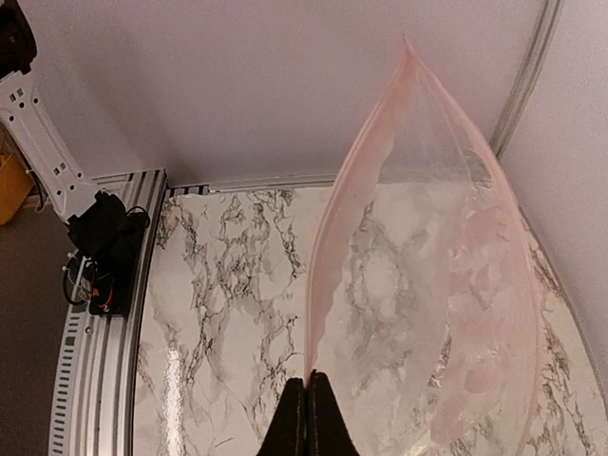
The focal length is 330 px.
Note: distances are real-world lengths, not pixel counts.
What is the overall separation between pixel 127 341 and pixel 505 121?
817mm

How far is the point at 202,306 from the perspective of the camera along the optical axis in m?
0.448

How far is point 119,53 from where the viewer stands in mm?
428

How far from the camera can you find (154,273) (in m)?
0.480

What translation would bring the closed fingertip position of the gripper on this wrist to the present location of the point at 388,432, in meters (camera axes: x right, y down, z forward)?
(0.101, 0.179, 0.212)

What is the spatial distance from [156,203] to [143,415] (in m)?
0.373

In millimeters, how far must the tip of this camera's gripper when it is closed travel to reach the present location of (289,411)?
21

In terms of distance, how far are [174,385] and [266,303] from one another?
0.564 feet

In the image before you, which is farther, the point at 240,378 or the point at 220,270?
the point at 220,270

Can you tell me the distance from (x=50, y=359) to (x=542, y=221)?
0.908 meters

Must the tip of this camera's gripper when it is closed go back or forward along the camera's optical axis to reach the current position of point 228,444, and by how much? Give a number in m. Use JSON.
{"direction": "forward", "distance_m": 0.235}

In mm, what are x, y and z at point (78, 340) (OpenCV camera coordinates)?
(-328, 173, 398)

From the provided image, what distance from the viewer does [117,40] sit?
409 mm

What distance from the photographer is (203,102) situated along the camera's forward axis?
0.525 meters

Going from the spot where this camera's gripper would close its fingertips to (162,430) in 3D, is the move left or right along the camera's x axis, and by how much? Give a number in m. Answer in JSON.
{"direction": "left", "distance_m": 0.168}

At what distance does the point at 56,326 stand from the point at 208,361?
0.267 meters

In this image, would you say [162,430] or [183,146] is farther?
[183,146]

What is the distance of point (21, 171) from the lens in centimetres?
53.6

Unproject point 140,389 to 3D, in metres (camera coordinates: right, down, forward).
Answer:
(-0.207, 0.217, 0.365)

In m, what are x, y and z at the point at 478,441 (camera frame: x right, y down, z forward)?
(0.237, 0.281, 0.316)

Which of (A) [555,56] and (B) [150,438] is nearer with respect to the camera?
(B) [150,438]

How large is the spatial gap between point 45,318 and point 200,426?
1.045 ft

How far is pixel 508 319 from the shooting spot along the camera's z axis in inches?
15.92

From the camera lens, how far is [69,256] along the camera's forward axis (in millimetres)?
485

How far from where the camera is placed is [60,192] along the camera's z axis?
1.072 ft
